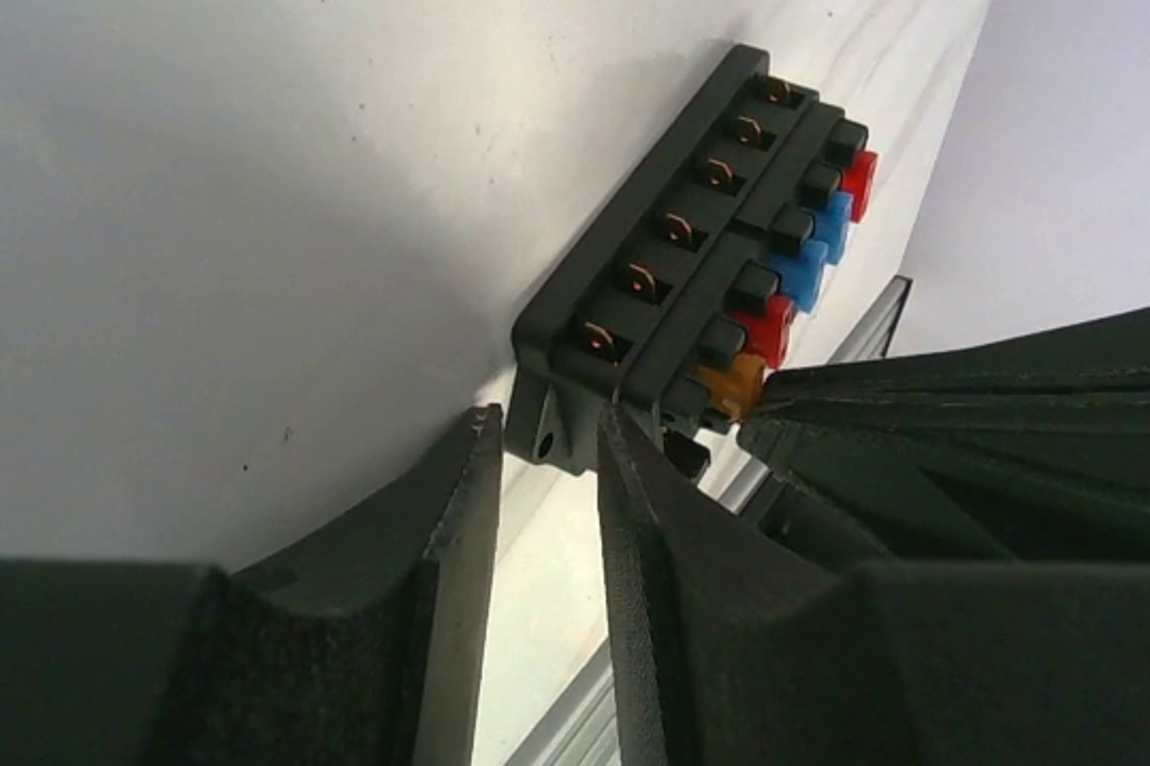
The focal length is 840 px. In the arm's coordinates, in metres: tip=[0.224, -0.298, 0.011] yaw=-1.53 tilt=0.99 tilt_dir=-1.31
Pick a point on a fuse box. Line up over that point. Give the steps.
Fuse box: at (685, 257)
Where the gripper would land: (493, 404)
Error right in the picture ≈ 0.041 m
Error up in the picture ≈ 0.015 m
Picture right, in the arm's axes = (cos(yaw), sin(yaw)) = (cos(-1.53), sin(-1.53)) = (0.041, -0.999)
Picture up, in the arm's axes = (-sin(yaw), cos(yaw)) = (0.999, 0.041)
Move = error right × picture right + error up × picture up = 0.041 × (0.041, -0.999) + 0.015 × (0.999, 0.041) = (0.017, -0.040) m
Goal = tip + move = (0.224, -0.298) + (0.017, -0.040) = (0.241, -0.338) m
Length of the move = √(0.017² + (-0.040)²) = 0.043 m
Lined up already (within 0.02 m)? 0.043 ≥ 0.02, so no
